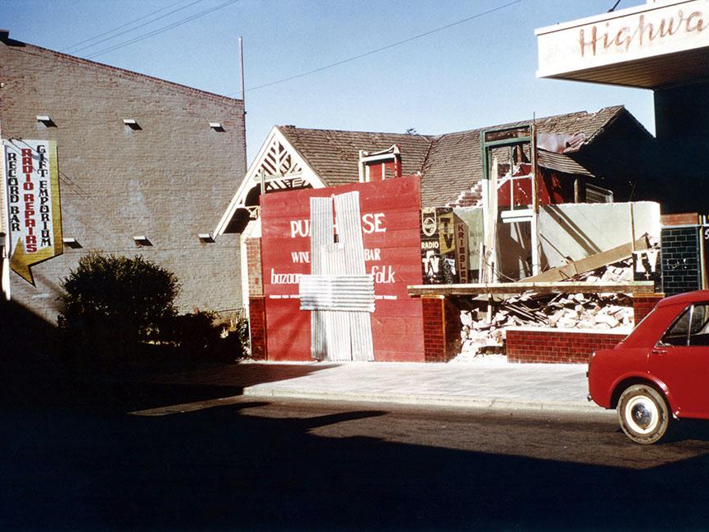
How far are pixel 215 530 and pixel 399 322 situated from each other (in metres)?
12.6

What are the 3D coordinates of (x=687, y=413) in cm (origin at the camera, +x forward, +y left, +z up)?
(874, -337, -149)

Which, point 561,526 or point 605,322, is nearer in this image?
point 561,526

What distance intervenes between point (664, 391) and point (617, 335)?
21.8ft

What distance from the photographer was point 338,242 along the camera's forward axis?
20.4m

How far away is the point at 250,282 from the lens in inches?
886

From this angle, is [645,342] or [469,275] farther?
[469,275]

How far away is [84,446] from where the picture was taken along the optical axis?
1090 centimetres

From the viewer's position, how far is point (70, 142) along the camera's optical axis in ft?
99.8

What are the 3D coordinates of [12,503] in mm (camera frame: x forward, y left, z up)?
(7981, 3213, -2233)

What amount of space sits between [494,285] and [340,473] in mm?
9750

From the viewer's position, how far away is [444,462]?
8798 mm

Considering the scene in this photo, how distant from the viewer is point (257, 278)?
22.3 meters

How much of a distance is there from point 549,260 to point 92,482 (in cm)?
1412

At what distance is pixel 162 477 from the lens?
28.4 feet

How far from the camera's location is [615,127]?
84.8ft

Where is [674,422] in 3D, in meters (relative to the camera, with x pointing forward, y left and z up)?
(9.24, -3.42, -1.67)

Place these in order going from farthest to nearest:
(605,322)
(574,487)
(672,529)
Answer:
(605,322)
(574,487)
(672,529)

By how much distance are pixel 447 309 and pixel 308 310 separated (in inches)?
163

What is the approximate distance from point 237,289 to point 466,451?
1033 inches

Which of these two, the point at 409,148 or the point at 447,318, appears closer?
the point at 447,318

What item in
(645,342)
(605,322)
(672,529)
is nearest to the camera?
(672,529)

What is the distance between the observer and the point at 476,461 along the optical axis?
28.7 ft
